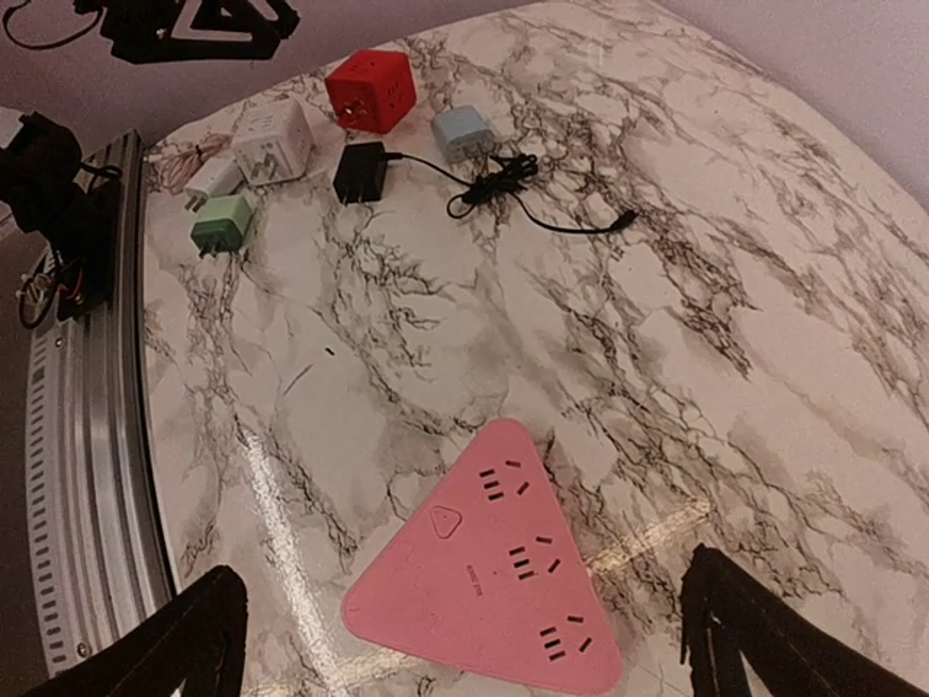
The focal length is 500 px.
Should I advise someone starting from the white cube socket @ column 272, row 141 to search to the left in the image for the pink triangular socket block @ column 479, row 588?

no

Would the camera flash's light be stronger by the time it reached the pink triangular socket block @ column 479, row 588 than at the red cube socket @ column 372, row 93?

yes

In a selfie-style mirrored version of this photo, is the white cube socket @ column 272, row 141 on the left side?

no

